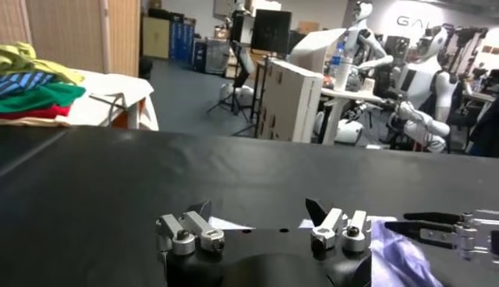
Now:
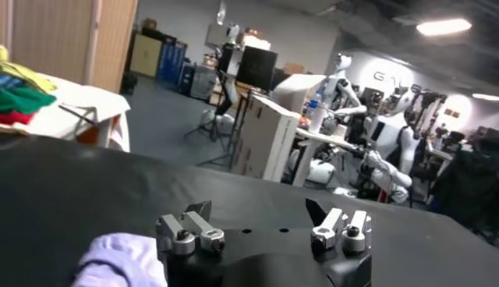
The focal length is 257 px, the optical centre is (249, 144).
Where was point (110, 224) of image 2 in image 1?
[162, 198]
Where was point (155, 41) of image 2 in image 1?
[163, 21]
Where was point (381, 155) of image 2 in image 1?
[414, 105]
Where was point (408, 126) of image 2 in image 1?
[443, 70]
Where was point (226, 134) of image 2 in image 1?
[247, 106]
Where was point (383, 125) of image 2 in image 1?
[414, 72]
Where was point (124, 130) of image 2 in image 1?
[151, 112]
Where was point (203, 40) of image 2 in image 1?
[211, 12]
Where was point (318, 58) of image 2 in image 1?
[333, 11]
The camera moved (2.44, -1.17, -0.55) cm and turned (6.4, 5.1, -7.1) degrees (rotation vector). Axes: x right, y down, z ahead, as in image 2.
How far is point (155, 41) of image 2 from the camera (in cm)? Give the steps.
Match in image 1: (163, 21)
Lens distortion: small
Corrected for the turn = (163, 21) rotated by (-6.4, -5.1, 7.1) degrees = (156, 41)
Disparity in x = 156 - 155 = 1 px, too small to triangulate
Estimated depth ≈ 660.0 cm
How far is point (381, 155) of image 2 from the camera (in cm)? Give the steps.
Match in image 1: (414, 105)
Lens distortion: small
Corrected for the turn = (414, 105) rotated by (-6.4, -5.1, 7.1) degrees = (384, 153)
Disparity in x = 384 - 381 = 3 px, too small to triangulate
Estimated depth ≈ 206.6 cm
